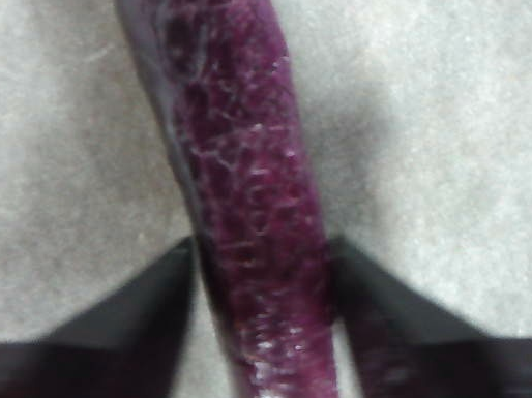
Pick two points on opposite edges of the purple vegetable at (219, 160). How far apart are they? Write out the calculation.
Actual size ≈ 3.3 cm
Edges: (176, 175), (301, 134)
Size in pixels = √((301 - 176)² + (175 - 134)²) = 132 px
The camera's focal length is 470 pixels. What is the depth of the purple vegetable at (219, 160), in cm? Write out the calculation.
Depth = focal length × actual size / size in pixels = 470 × 3.3 / 132 = 11.8 cm
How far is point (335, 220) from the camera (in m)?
0.157
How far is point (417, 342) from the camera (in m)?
0.078
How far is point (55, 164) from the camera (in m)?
0.149
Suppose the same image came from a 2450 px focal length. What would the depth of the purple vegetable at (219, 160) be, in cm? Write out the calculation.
Depth = focal length × actual size / size in pixels = 2450 × 3.3 / 132 = 61.2 cm
